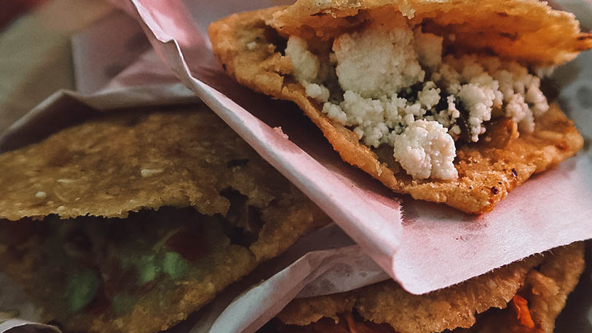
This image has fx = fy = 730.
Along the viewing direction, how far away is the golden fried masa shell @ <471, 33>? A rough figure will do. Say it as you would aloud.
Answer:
Twenty-four centimetres
